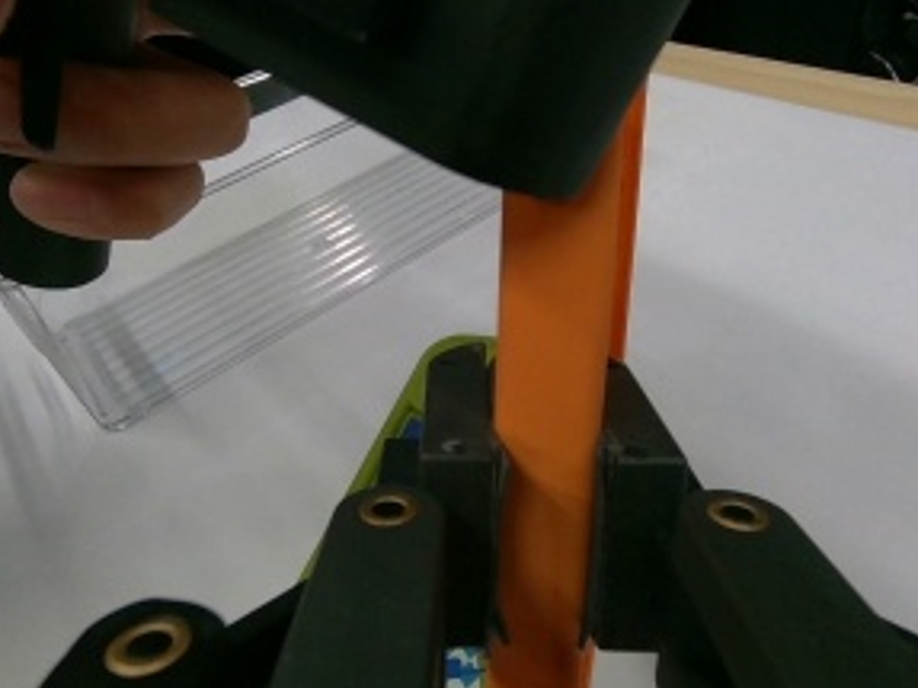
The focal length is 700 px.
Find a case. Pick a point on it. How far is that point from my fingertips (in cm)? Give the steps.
Where the fingertips would meet: at (508, 389), depth: about 11.2 cm
Case: at (561, 446), depth: about 7.6 cm
Ahead = object depth - fingertip depth = 7.6 - 11.2 = -3.6 cm
Right of the fingertips: about 0.3 cm
Down from the fingertips: about 0.4 cm
Straight-line distance = sqrt(ahead^2 + right^2 + down^2) = sqrt((-3.6)^2 + 0.3^2 + 0.4^2) = 3.6 cm
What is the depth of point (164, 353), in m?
0.30
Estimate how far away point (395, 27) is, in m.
0.05
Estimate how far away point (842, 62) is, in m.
1.16
